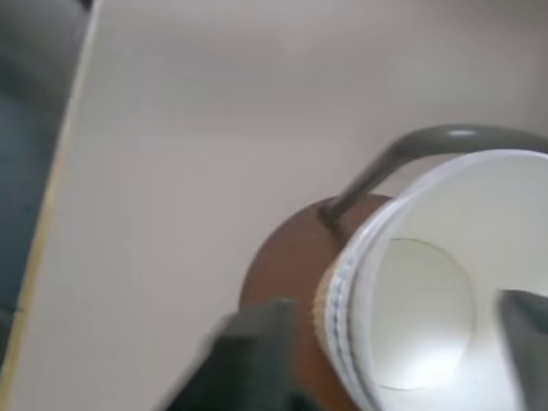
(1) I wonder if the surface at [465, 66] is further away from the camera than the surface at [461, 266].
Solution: Yes.
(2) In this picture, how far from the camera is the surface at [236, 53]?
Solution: Somewhere near 26.1 cm.
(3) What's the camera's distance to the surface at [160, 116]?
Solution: It's about 25.3 cm away.
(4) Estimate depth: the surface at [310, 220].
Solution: About 24.2 cm.
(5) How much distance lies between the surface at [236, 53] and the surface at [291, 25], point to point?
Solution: They're about 2.8 cm apart.
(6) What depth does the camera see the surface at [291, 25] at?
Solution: Maybe 26.5 cm.
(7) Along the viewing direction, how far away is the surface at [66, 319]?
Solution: The camera is 23.6 cm from the surface at [66, 319].
